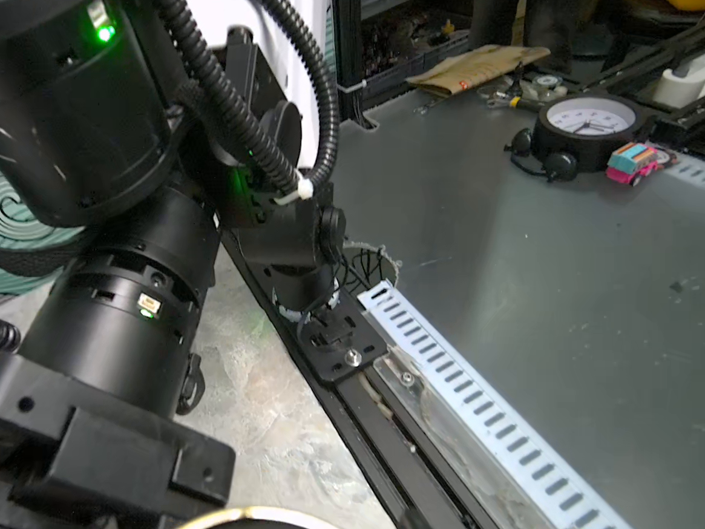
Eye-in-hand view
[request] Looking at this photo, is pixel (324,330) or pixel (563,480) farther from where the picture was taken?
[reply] Pixel (324,330)
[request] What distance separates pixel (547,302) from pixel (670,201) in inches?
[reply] Around 7.9 inches
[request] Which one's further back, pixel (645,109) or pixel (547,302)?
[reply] Pixel (645,109)
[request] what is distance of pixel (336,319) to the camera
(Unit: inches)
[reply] Around 16.1 inches
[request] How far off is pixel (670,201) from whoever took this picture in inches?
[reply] Around 20.9 inches
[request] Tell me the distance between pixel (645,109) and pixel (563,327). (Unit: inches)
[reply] Around 14.5 inches
